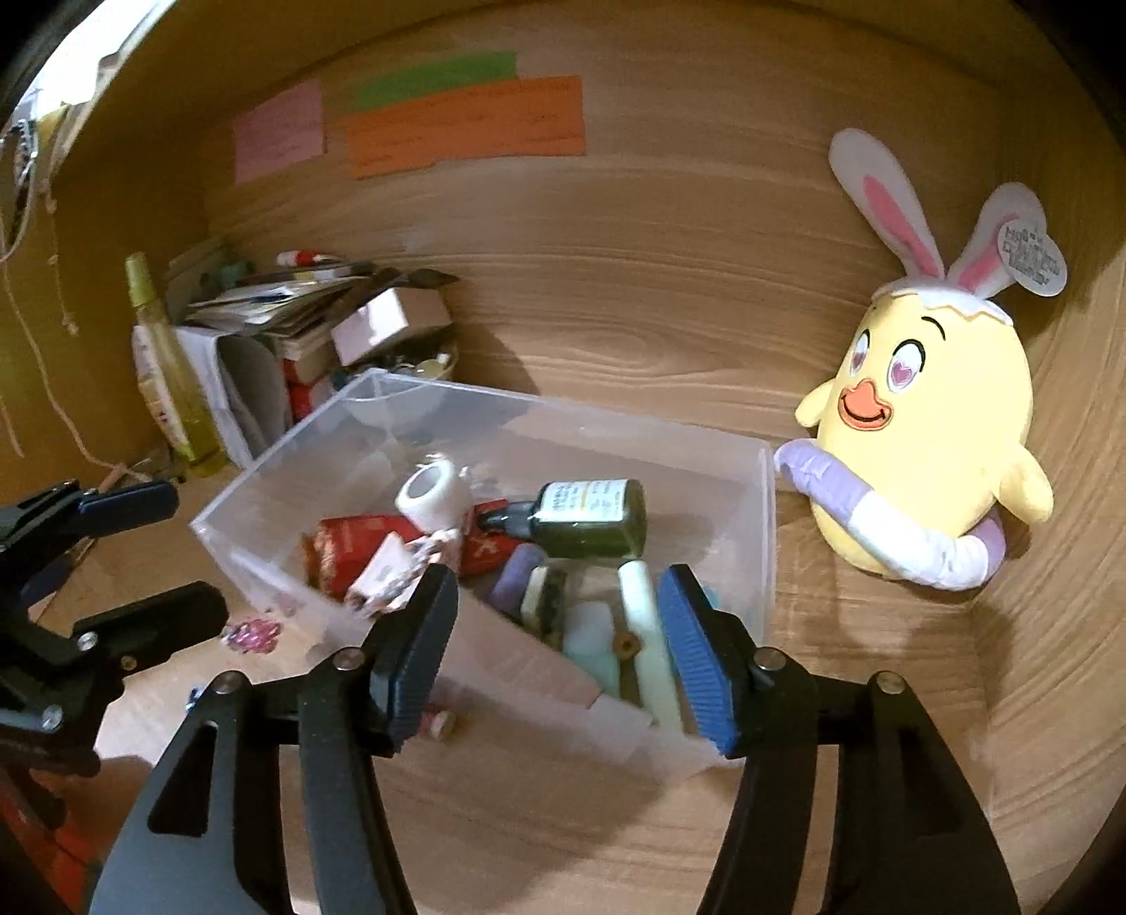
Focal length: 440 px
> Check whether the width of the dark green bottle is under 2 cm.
no
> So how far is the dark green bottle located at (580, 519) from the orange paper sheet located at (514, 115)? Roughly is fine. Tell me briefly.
About 28 cm.
